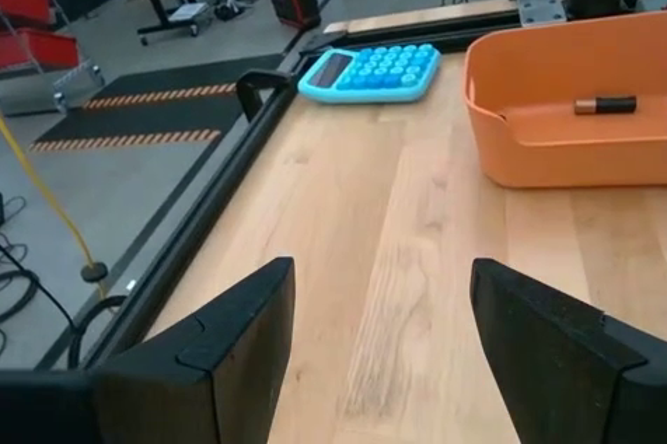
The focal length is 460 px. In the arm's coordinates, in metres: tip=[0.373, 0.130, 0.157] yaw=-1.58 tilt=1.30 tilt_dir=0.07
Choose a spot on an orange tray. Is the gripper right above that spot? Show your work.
Orange tray: at (666, 58)
Going straight down, the gripper lands: below the image
Error right in the image ≈ 0.232 m
Error up in the image ≈ 0.299 m
Image right, in the arm's axes = (cos(yaw), sin(yaw)) = (cos(-1.58), sin(-1.58)) = (-0.009, -1.000)
Image up, in the arm's axes = (-sin(yaw), cos(yaw)) = (1.000, -0.009)
Move = error right × image right + error up × image up = 0.232 × (-0.009, -1.000) + 0.299 × (1.000, -0.009) = (0.297, -0.235) m
New position = tip + move = (0.373, 0.130) + (0.297, -0.235) = (0.670, -0.105) m
Length of the move = √(0.297² + (-0.235)²) = 0.379 m
Lined up (within 0.02 m)? 0.379 ≥ 0.02, so no
